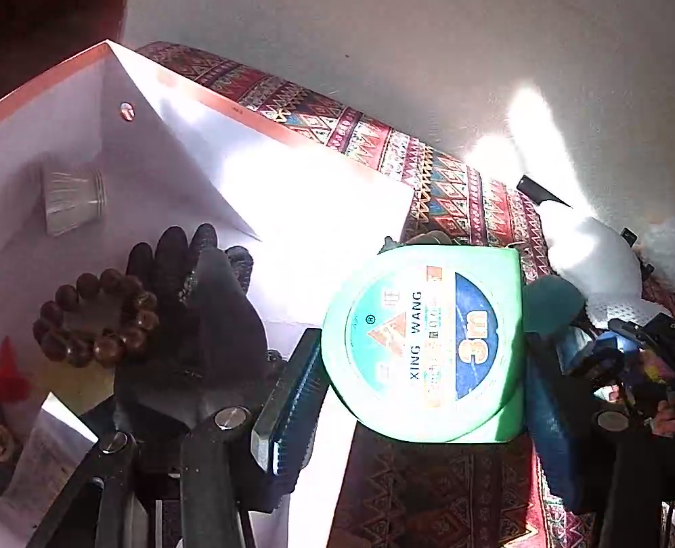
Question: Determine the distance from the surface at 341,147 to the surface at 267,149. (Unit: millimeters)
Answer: 246

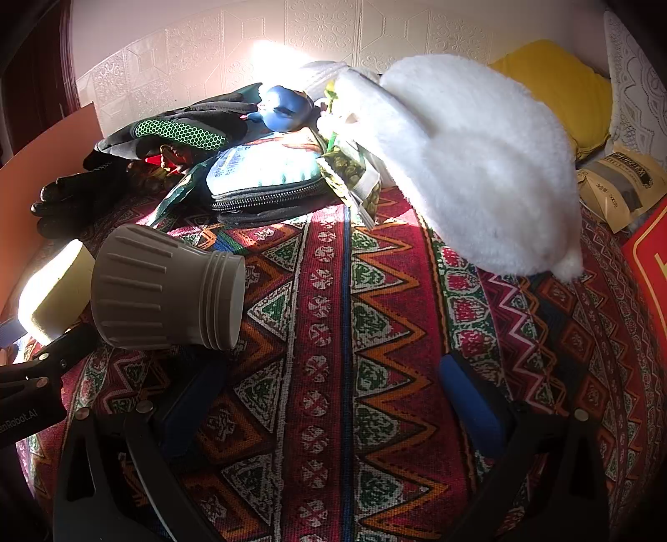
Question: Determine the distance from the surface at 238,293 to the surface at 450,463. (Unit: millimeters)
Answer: 109

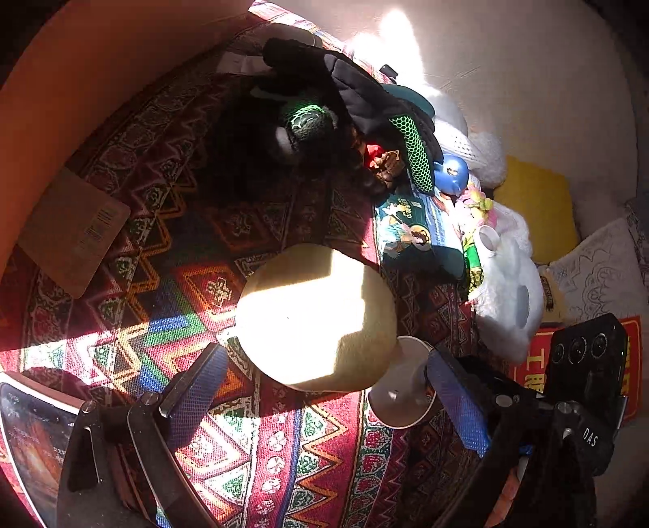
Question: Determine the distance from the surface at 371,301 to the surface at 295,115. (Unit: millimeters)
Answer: 99

